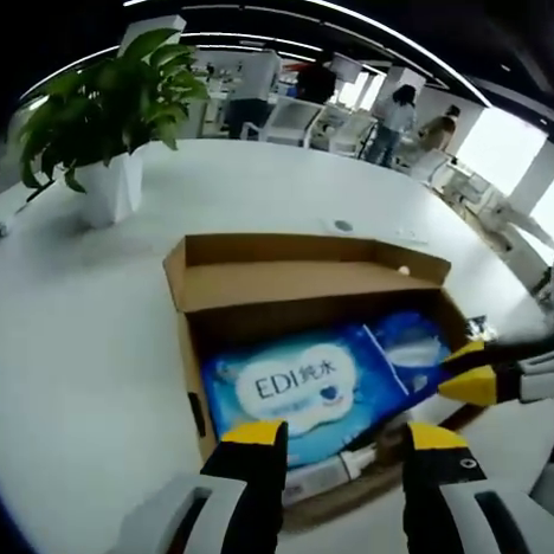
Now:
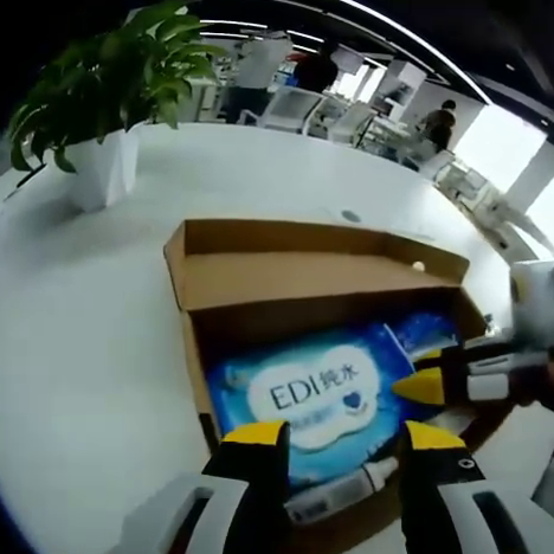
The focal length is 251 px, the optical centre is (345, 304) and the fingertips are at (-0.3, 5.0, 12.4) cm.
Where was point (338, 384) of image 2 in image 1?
[316, 378]
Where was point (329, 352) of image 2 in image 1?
[310, 349]
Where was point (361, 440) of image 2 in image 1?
[337, 430]
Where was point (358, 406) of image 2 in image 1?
[333, 398]
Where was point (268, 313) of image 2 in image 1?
[257, 314]
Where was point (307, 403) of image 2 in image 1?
[287, 393]
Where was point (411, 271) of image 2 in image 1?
[396, 275]
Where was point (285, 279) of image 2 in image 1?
[276, 285]
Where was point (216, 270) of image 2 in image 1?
[212, 278]
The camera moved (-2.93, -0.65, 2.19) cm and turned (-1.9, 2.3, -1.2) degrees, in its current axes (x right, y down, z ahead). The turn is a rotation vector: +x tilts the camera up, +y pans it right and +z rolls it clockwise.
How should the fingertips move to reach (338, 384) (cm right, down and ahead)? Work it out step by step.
In image 1: (316, 378)
Lens distortion: small
Without the rotation = (316, 378) rotated by (1.9, -2.3, 1.2) degrees = (305, 369)
Disparity in x = 305 - 338 = -33 px
Pixels from centre = 305 - 345 = -40 px
Depth = (focal length × move right - pixels from centre × move ahead) / disparity = (251 × (-2.93) - (-40) × 2.19) / (-33) = (-735.43 - (-87.6)) / (-33) = -647.83 / (-33) = 19.6 cm
Right of the camera ≈ -0.6 cm
Down from the camera ≈ 6.5 cm
Offset = (right, down, depth) - fingertips = (-0.6, 6.5, 19.6) - (-0.3, 5.0, 12.4) = (-0.3, 1.5, 7.2) cm
Would the fingertips close on that exact spot? no
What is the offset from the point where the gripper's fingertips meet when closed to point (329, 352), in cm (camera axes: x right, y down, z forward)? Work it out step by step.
In image 1: (310, 349)
Lens distortion: small
Without the rotation = (310, 349) rotated by (1.9, -2.3, 1.2) degrees = (299, 340)
Disparity in x = 299 - 329 = -30 px
Pixels from centre = 299 - 345 = -46 px
Depth = (focal length × move right - pixels from centre × move ahead) / disparity = (251 × (-2.93) - (-46) × 2.19) / (-30) = (-735.43 - (-100.74)) / (-30) = -634.69 / (-30) = 21.2 cm
Right of the camera = (x - centre x) × depth / focal length = (329 - 345) × 21.2 / 251 = -1.4 cm
Down from the camera = (y - centre y) × depth / focal length = (352 - 304) × 21.2 / 251 = 4.1 cm
Offset = (right, down, depth) - fingertips = (-1.4, 4.1, 21.2) - (-0.3, 5.0, 12.4) = (-1.1, -0.9, 8.8) cm
Would the fingertips close on that exact spot? no
